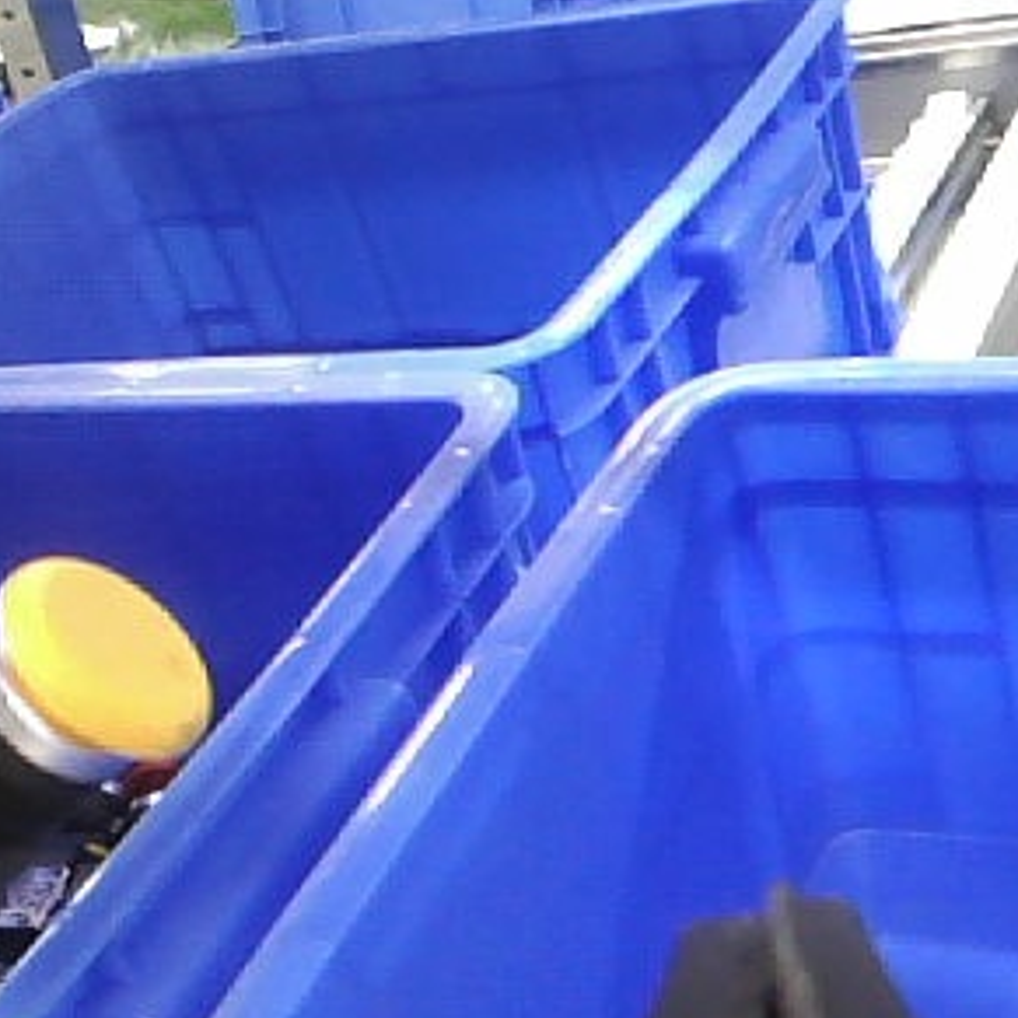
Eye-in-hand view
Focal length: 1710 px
1.8 centimetres wide hole, the yellow button seen at (99, 659) pass or not
Answer:
no
Compute the depth of the yellow button seen at (99, 659) in camera coordinates. Report lengths in cm. A rough figure will do. Say it as you would aloud.
Answer:
twenty-eight centimetres
